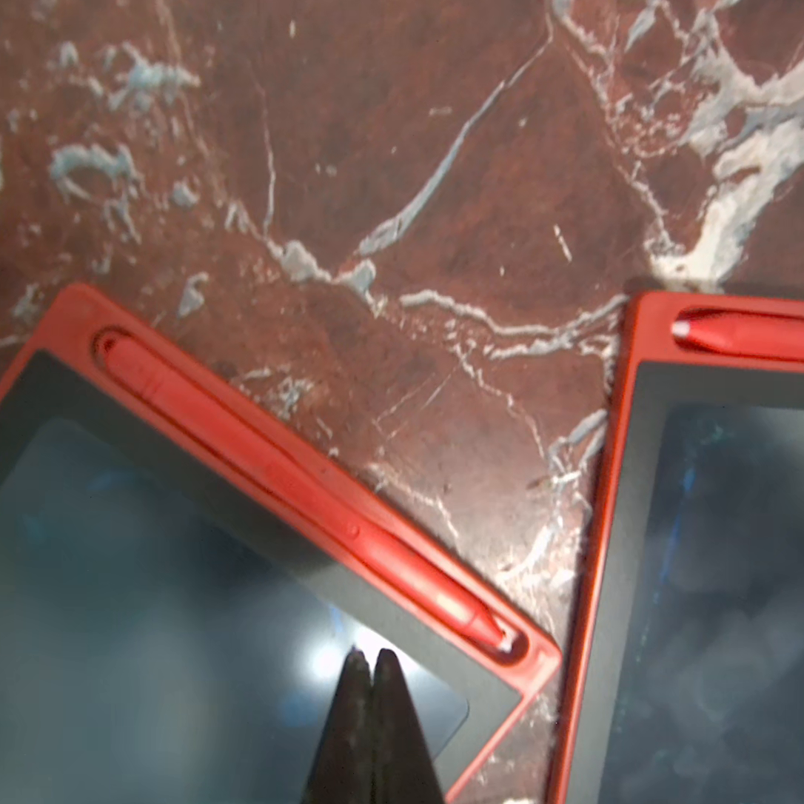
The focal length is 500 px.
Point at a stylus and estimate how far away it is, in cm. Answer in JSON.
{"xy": [146, 375], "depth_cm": 10.7}
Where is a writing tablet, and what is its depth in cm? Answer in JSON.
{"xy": [77, 665], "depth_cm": 11.6}
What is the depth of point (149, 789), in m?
0.123
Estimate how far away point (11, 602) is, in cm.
11.2
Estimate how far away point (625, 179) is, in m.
0.115
